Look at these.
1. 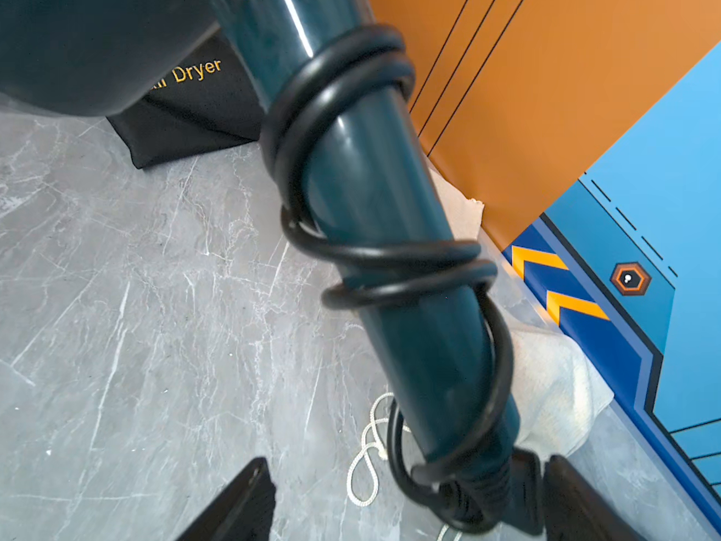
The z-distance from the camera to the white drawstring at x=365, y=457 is 33.2 centimeters.
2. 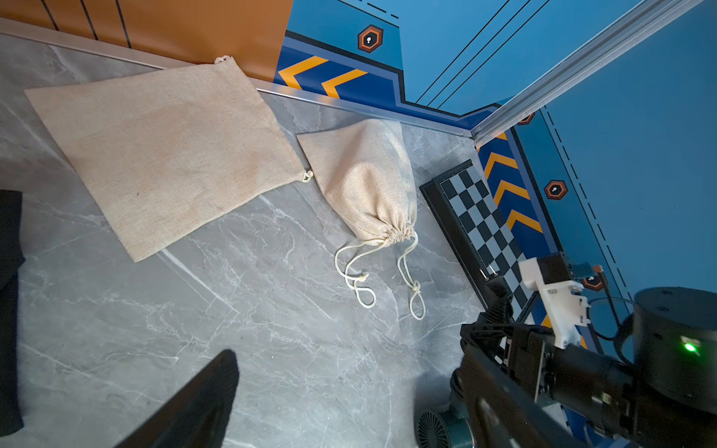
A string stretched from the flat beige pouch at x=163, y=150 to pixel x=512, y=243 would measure 65.8 centimeters.
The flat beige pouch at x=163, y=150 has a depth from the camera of 32.0 centimeters.
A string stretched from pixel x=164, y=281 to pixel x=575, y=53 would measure 83.3 centimeters.
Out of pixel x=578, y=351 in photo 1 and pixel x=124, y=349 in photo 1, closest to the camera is pixel x=124, y=349 in photo 1.
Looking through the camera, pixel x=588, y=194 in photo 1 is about 44.7 centimeters away.
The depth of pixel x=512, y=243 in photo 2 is 56.0 centimeters.
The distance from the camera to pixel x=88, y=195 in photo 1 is 37.5 centimeters.
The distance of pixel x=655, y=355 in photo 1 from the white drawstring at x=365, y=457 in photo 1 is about 40.1 centimeters.
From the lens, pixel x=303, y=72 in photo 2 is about 46.0 centimeters away.
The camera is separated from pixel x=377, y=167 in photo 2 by 37.0 centimeters.
